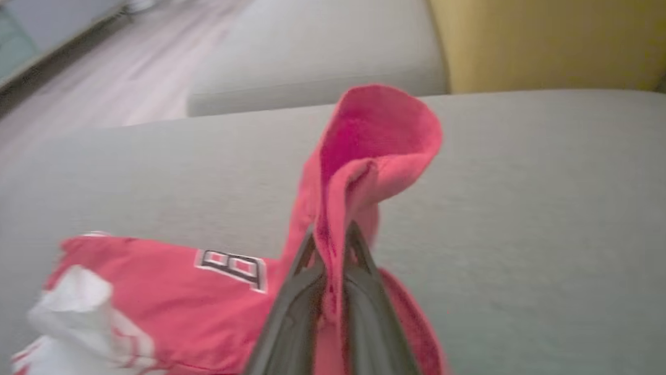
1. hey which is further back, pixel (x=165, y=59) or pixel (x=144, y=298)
pixel (x=165, y=59)
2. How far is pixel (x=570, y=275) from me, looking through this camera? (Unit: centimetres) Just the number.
22.0
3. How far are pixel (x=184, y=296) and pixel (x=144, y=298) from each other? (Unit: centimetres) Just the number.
3.1
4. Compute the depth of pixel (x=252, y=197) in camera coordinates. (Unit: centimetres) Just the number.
32.4
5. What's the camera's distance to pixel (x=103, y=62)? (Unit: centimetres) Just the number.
205.5
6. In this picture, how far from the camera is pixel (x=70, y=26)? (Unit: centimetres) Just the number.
214.3
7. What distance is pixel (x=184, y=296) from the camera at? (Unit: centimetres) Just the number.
23.2
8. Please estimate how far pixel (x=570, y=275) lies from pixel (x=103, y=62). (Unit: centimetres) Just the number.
268.7
